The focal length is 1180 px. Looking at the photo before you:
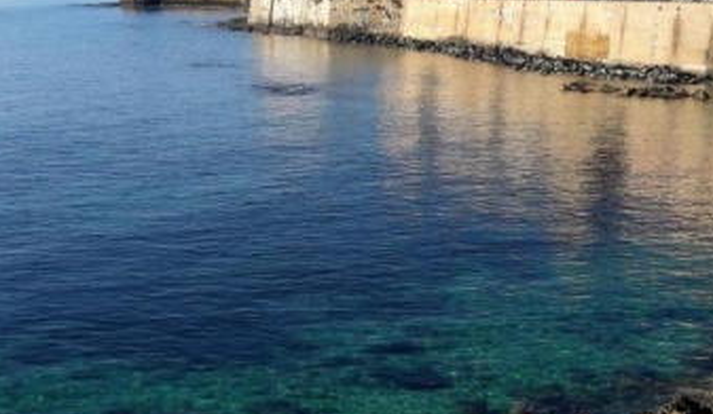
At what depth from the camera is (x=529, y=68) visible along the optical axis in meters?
76.7

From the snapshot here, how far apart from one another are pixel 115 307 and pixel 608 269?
37.3 feet

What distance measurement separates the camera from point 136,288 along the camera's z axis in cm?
2573

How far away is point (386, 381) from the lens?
20.5 meters

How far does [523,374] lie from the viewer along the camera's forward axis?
68.3 ft

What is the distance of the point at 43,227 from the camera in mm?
31463

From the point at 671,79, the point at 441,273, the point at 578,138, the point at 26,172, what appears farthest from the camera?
the point at 671,79

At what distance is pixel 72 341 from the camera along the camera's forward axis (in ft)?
72.9

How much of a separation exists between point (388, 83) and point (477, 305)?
1916 inches

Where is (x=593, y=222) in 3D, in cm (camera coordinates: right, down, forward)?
(647, 43, 3243)

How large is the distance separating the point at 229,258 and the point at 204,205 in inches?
255

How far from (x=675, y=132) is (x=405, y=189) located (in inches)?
651

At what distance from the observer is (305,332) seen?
2299 cm

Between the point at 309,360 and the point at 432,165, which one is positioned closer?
the point at 309,360

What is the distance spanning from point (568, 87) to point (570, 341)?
43108 mm

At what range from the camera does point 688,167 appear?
134 ft

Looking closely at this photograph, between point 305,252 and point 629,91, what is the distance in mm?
36613

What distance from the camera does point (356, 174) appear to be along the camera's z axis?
132 ft

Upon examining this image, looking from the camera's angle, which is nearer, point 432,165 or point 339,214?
point 339,214

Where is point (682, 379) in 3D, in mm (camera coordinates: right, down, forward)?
(5626, 2974, 20648)

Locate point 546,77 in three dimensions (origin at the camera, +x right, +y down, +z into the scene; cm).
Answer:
(1175, -805, 7282)

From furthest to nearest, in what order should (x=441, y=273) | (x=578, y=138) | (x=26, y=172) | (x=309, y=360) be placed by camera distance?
(x=578, y=138)
(x=26, y=172)
(x=441, y=273)
(x=309, y=360)

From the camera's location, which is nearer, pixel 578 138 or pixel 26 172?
pixel 26 172
